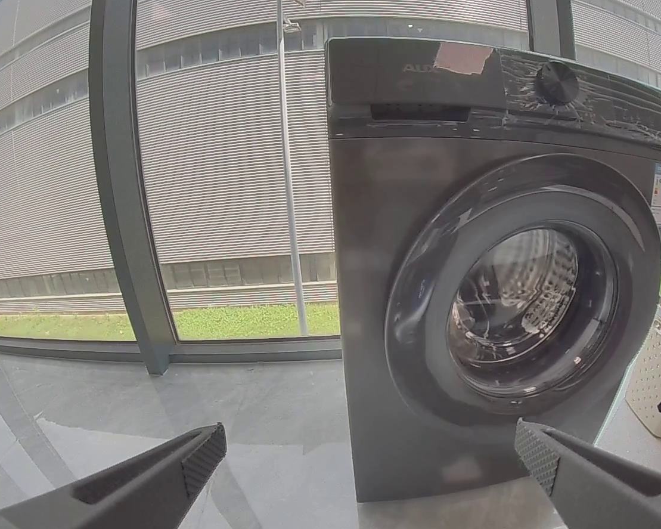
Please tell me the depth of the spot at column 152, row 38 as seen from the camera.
0.875 metres
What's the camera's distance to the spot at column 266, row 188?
1.034 metres
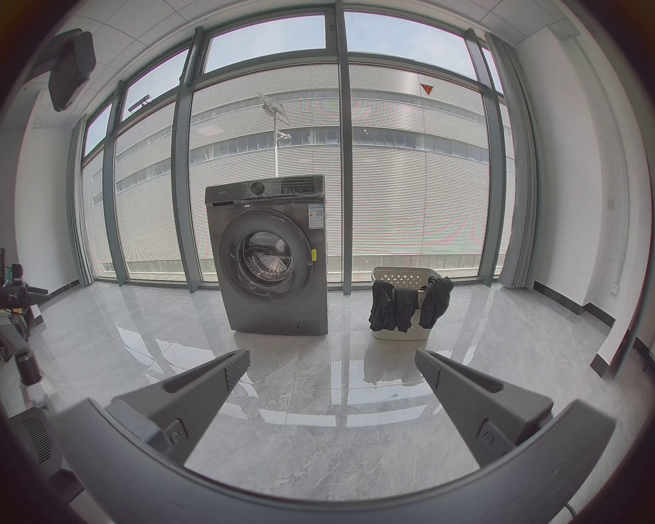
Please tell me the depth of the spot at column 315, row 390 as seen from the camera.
0.630 metres
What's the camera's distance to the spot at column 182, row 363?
0.675 metres
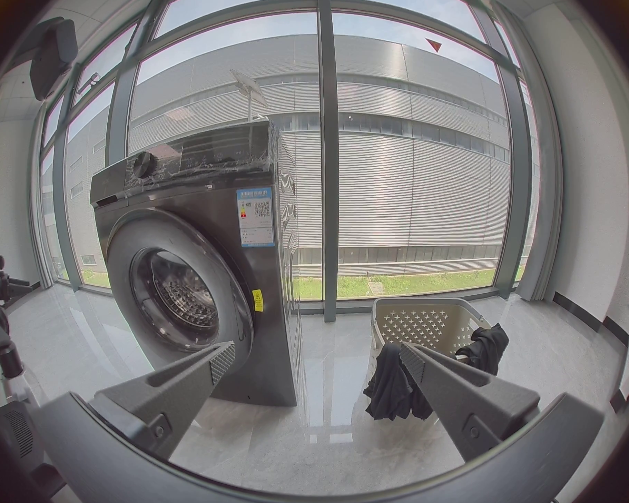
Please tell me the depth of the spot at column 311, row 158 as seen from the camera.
0.885 metres
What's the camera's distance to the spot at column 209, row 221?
0.318 metres
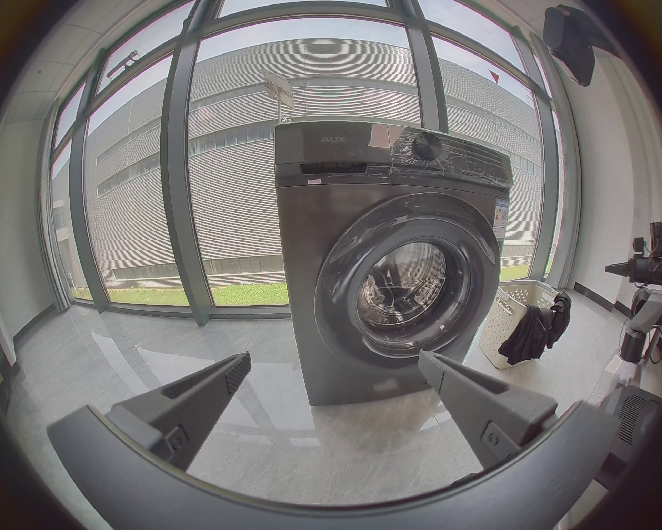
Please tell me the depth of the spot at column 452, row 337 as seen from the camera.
0.426 metres
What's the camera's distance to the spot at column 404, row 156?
0.289 metres
